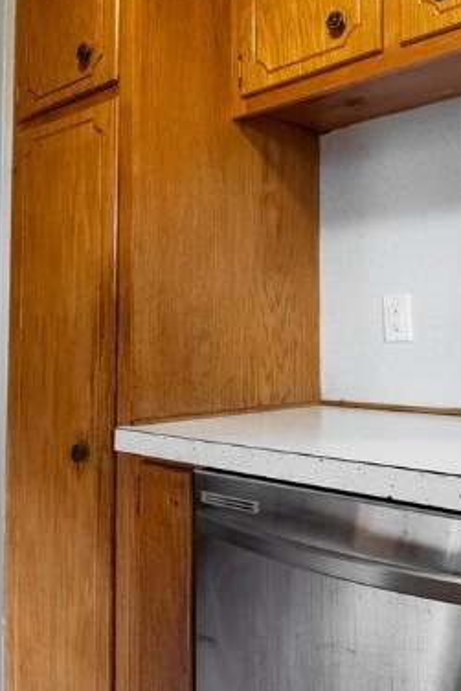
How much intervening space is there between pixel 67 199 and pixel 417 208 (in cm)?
84

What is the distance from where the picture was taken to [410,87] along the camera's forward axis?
63.2 inches

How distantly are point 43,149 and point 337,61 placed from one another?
0.77 m

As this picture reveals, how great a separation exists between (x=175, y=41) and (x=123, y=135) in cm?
27

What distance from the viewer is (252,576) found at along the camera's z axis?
4.26 ft

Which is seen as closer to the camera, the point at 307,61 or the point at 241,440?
the point at 241,440

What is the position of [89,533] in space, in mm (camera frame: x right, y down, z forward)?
(-307, 405, 1708)

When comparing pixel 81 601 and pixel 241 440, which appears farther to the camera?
pixel 81 601

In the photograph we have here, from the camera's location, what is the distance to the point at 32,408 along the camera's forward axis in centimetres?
190

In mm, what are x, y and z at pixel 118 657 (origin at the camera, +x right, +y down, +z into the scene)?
(-230, 637, 1643)

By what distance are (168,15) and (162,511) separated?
3.55ft

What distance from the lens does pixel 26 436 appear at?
193cm

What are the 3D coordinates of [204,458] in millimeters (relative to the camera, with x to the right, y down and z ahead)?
(-45, 197, 1372)

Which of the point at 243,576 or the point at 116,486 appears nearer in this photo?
the point at 243,576

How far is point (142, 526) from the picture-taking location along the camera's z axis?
5.12 feet

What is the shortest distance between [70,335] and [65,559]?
51 centimetres

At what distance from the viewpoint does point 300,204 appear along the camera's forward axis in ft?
6.42

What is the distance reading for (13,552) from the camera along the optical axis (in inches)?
77.4

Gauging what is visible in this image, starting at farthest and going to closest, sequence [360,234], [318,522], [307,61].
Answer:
[360,234], [307,61], [318,522]

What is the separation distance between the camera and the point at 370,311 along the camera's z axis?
1895 millimetres

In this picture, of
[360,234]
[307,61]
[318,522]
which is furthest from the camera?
[360,234]

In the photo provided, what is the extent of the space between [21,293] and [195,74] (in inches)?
27.9

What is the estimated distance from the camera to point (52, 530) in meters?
1.83
